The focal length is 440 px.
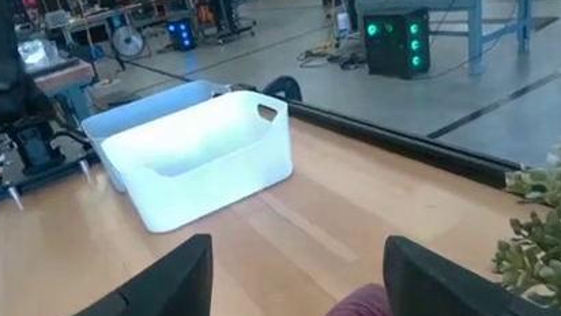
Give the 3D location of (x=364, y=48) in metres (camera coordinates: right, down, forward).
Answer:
(0.682, -0.896, 3.738)

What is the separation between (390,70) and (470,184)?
330.0cm

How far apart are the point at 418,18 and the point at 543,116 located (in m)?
1.27

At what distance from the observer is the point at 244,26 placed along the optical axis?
5117mm

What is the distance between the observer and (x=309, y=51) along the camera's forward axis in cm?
434.7

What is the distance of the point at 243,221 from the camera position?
1.476 ft

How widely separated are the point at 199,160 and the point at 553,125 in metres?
2.34

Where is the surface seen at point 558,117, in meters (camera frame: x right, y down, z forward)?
(1.472, -0.209, 2.414)

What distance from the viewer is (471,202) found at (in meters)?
0.41

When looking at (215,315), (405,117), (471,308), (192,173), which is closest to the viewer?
(471,308)

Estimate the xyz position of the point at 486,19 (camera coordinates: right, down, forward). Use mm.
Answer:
(1595, -1066, 3564)

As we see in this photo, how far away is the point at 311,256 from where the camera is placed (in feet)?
1.24

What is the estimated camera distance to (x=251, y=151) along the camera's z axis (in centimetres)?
46.4

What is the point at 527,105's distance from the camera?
2.62 metres

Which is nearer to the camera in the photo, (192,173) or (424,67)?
(192,173)

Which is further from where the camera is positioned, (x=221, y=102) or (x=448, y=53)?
(x=448, y=53)

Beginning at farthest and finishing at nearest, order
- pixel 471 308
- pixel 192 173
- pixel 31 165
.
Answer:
pixel 31 165, pixel 192 173, pixel 471 308

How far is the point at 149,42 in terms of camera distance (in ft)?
15.51

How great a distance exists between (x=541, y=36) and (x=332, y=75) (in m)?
1.66

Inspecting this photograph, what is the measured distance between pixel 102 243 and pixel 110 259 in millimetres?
40

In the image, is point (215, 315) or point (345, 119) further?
point (345, 119)

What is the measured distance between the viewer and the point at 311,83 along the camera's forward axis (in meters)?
3.67

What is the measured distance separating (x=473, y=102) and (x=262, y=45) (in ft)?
8.42
